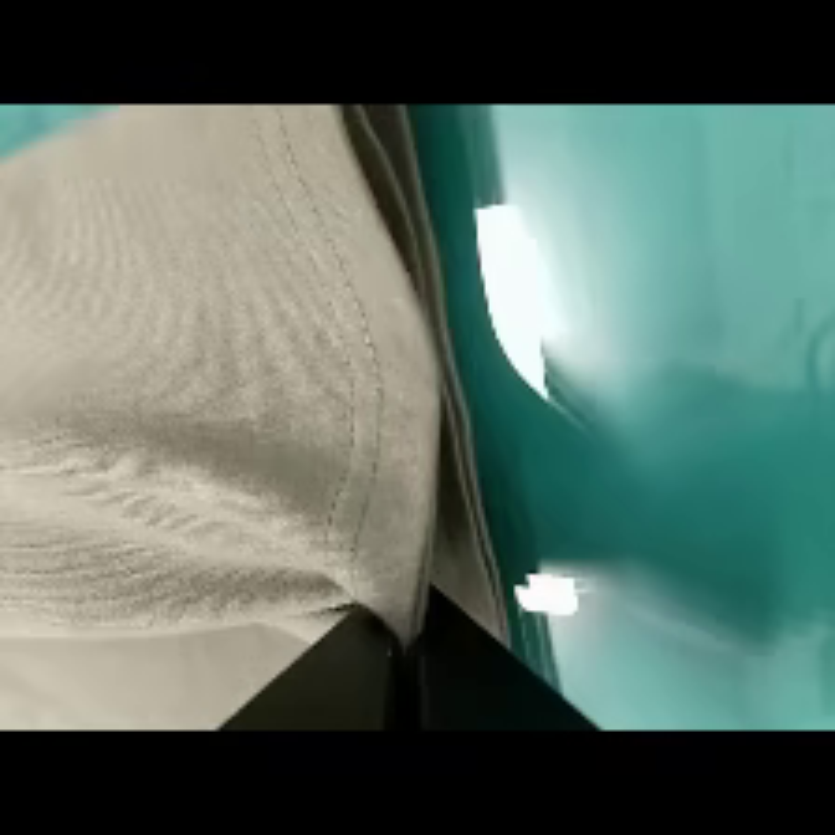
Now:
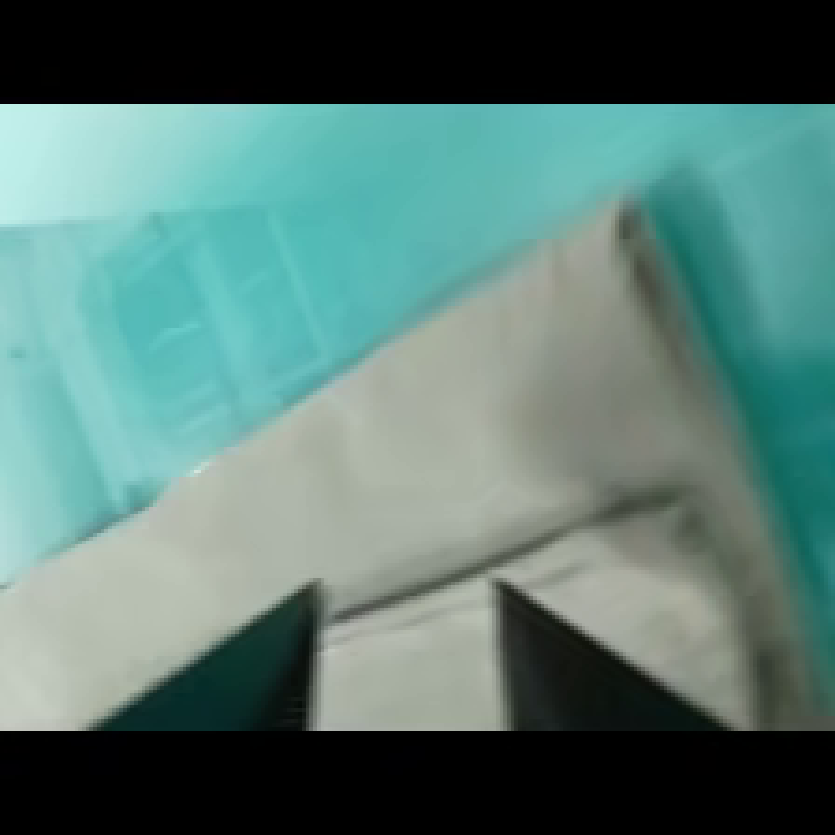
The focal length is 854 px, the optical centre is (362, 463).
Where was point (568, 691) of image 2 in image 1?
on the gripper
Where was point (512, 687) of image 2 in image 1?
on the gripper
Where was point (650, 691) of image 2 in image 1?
on the gripper
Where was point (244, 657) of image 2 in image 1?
on the gripper
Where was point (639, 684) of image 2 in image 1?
on the gripper
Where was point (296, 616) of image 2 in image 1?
on the gripper
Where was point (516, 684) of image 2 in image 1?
on the gripper
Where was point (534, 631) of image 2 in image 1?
on the gripper
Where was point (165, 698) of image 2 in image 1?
on the gripper
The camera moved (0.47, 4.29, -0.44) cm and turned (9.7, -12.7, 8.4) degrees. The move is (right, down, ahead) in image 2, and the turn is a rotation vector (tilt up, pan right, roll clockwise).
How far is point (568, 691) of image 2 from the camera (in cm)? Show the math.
Match in image 1: it moves with the camera, so can't triangulate
Estimated depth: about 11.6 cm
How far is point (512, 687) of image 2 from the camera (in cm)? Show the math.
Match in image 1: it moves with the camera, so can't triangulate
Estimated depth: about 14.7 cm
